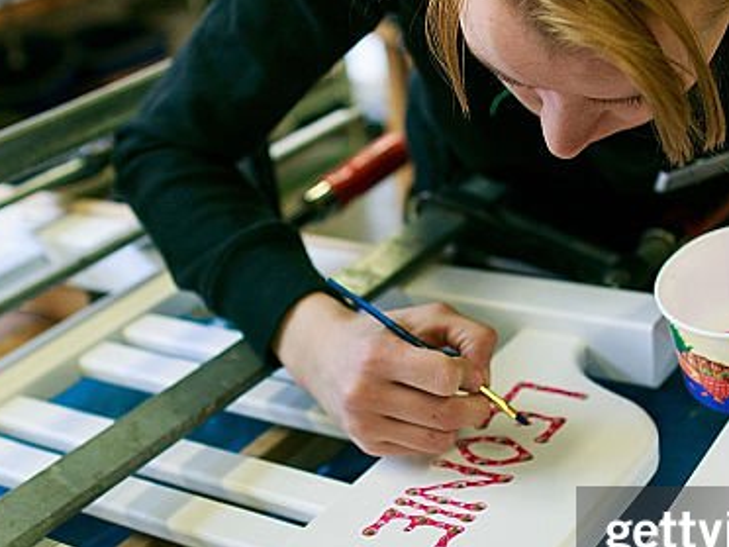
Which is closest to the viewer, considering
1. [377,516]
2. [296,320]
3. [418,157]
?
[377,516]

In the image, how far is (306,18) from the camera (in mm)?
1022

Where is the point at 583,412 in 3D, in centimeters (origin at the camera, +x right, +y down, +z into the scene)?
(15, 9, 89)

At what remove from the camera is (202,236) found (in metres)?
1.03

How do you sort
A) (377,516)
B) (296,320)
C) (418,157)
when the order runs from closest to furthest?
1. (377,516)
2. (296,320)
3. (418,157)

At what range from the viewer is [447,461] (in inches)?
33.7

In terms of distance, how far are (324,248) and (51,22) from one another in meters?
2.55

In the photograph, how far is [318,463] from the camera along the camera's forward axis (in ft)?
3.23

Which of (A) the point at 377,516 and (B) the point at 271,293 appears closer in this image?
(A) the point at 377,516

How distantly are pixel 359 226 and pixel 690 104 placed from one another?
1.49m

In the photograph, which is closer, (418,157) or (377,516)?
(377,516)

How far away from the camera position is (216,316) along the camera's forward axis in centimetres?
111

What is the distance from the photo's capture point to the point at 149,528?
849mm

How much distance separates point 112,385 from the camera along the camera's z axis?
3.60 ft

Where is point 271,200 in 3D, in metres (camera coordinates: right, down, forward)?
(-0.09, -0.07, 1.23)

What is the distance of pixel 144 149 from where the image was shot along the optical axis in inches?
43.0

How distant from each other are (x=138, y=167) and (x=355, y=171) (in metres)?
0.25

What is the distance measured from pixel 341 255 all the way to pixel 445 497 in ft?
1.44

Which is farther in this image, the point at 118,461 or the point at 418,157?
the point at 418,157

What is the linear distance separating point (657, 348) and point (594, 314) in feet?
0.18

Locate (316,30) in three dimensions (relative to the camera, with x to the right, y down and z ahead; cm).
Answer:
(-4, -19, 103)

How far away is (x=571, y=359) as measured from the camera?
3.18ft

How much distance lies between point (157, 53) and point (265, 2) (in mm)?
2327
